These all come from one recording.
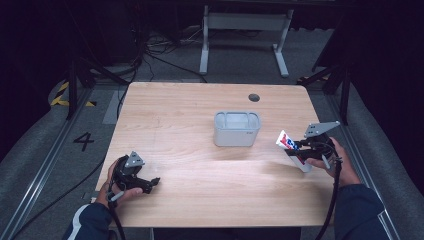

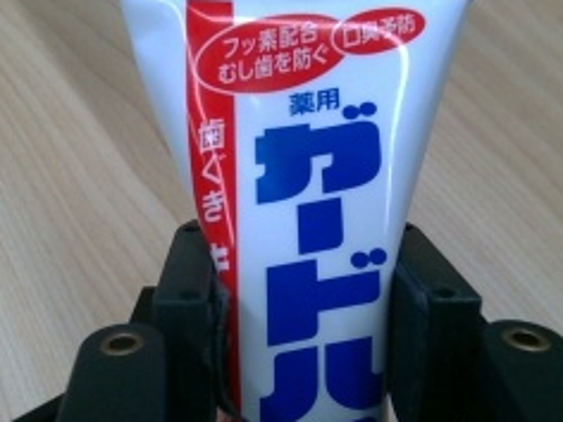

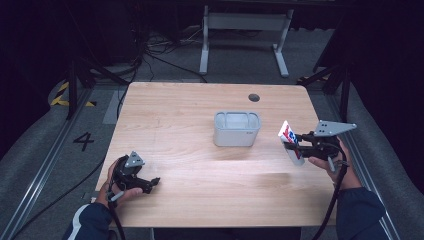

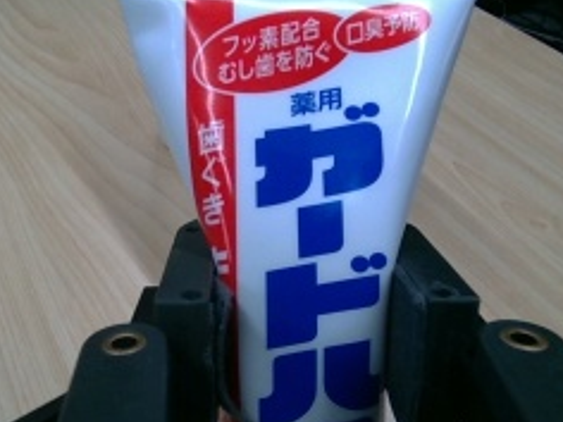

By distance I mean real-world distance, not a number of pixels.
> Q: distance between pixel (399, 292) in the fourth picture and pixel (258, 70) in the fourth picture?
about 39mm
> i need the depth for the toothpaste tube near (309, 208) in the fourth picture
about 77mm
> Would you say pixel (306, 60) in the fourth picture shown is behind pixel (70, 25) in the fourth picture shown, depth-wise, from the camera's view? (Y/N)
N
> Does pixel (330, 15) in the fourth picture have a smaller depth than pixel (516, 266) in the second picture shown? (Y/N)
Y
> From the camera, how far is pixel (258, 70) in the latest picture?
about 71mm
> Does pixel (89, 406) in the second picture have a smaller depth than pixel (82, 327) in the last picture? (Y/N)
Y
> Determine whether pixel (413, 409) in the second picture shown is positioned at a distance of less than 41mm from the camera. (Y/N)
N
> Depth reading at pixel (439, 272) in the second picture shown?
about 79mm
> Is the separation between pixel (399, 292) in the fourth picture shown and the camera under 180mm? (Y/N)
Y
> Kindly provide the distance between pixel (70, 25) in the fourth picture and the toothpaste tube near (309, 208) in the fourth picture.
about 407mm
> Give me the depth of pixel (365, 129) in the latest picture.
about 75mm
